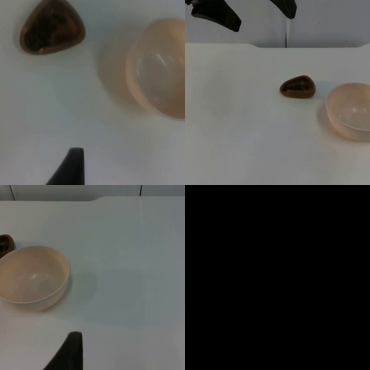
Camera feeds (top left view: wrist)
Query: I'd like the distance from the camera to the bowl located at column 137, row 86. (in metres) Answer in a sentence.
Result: In camera coordinates, the bowl located at column 137, row 86 has a depth of 0.364 metres.
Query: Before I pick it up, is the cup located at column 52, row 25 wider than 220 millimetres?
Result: nope
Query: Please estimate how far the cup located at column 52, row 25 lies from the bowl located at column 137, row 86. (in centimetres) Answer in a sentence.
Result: The vector from the cup located at column 52, row 25 to the bowl located at column 137, row 86 has a length of 14.2 centimetres.
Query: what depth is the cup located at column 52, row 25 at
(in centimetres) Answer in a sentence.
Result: The distance from the camera to the cup located at column 52, row 25 is 37.4 centimetres.
